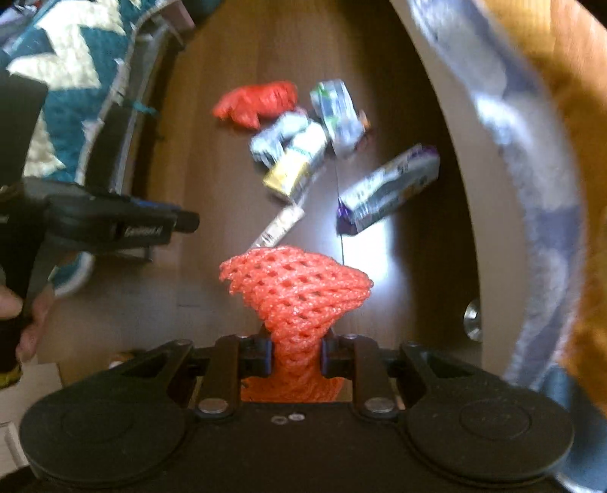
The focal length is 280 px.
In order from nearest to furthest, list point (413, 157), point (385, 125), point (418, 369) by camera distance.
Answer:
point (418, 369) → point (413, 157) → point (385, 125)

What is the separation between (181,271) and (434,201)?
0.447m

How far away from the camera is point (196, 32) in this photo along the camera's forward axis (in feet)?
1.814

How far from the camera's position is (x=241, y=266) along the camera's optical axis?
4.70 inches

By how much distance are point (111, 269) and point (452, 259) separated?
64.2 cm

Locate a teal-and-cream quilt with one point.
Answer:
[57,68]

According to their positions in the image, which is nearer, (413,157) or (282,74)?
(413,157)

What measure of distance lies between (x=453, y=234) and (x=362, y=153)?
0.656ft

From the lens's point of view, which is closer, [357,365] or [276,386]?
[357,365]

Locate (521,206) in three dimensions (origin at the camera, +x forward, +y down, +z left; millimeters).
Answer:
(141, -35, -147)

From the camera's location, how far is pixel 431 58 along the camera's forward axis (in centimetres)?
21.3

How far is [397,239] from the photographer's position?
1.358ft

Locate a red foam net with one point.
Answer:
[296,288]

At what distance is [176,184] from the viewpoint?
49.4cm

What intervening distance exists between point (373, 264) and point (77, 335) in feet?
2.212

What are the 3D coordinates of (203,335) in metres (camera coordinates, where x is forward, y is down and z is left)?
(0.451, 0.130, 0.161)

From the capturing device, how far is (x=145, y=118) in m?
0.445

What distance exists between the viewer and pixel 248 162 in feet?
1.551

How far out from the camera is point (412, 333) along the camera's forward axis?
15.58 inches
